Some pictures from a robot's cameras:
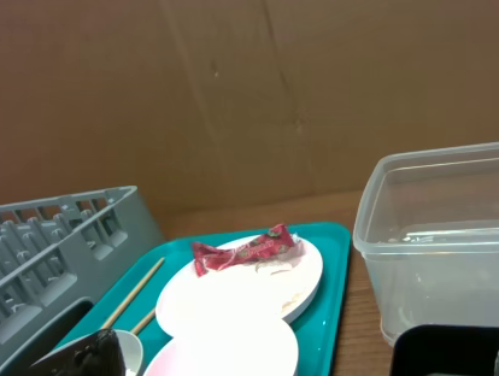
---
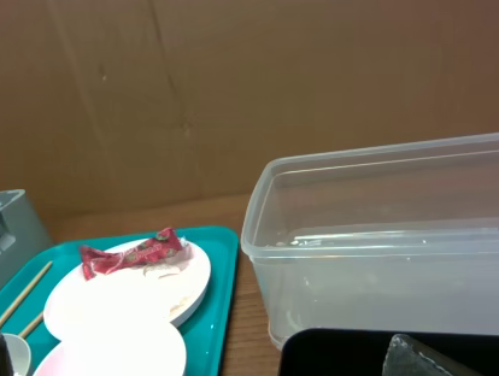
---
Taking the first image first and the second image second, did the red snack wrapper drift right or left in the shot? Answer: left
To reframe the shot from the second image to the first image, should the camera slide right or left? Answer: left
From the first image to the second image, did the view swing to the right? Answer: yes
